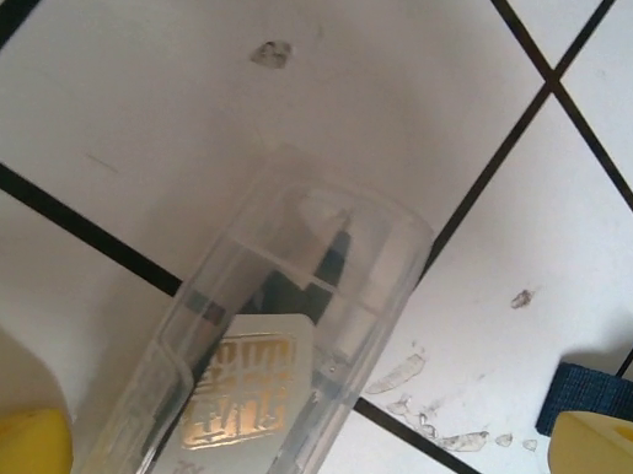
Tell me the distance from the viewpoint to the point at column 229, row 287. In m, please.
0.104 meters
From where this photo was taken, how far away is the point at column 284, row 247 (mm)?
108 millimeters
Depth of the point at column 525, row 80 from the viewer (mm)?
129 millimeters
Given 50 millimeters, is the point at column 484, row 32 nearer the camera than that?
no
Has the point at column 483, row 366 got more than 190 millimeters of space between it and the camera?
no
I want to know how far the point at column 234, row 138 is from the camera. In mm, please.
99 millimeters
